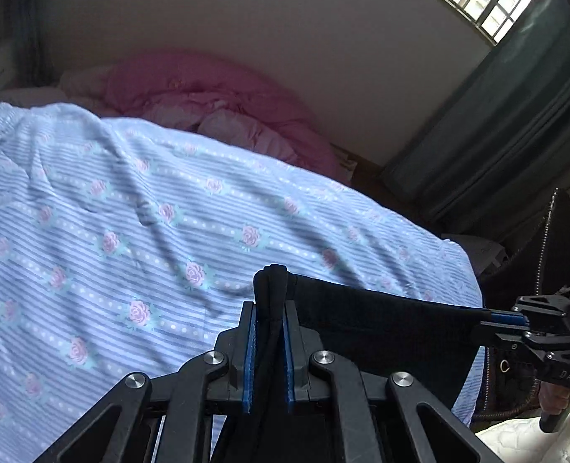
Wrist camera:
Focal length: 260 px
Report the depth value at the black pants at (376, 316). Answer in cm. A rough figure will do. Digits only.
14
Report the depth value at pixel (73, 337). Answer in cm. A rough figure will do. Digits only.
14
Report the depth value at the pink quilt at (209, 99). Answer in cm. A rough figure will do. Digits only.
75
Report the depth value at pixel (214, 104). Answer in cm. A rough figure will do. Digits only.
75
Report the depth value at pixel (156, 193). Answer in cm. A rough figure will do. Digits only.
23
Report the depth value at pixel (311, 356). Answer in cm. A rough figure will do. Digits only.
8
